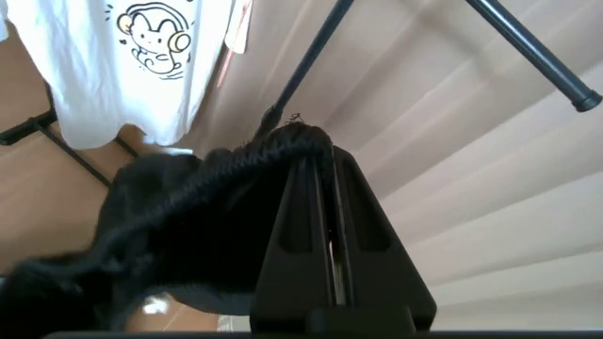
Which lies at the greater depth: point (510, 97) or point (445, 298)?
point (445, 298)
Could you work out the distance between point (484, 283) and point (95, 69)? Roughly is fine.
around 49in
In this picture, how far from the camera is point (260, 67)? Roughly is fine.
around 34in
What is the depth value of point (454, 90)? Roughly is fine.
around 26in
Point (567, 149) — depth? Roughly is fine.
around 24in
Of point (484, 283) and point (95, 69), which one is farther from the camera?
point (484, 283)
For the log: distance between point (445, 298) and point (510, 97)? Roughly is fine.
around 33in
